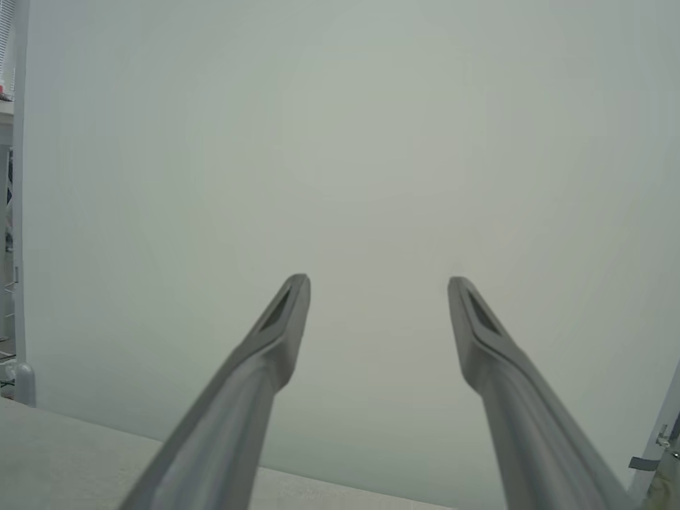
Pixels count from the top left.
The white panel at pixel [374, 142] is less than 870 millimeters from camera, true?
yes
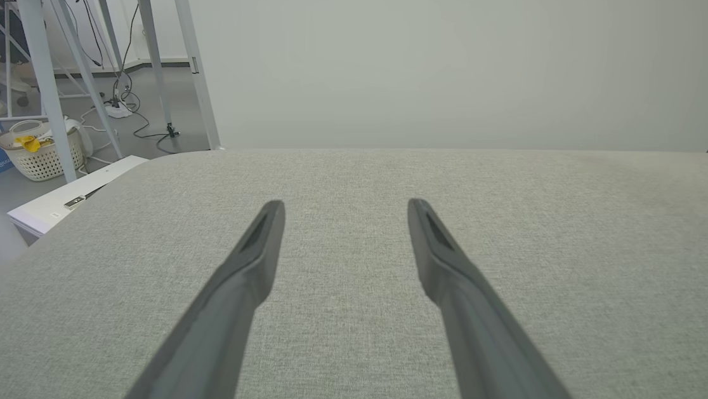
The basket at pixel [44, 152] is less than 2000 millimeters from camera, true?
yes
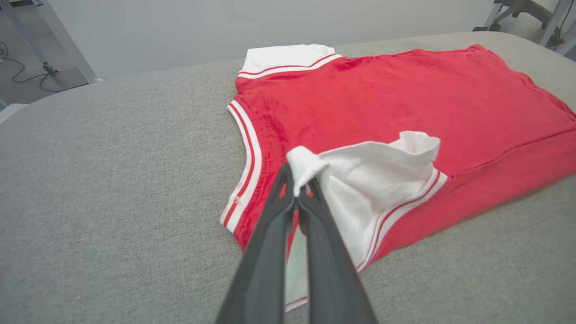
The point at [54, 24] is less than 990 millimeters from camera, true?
yes
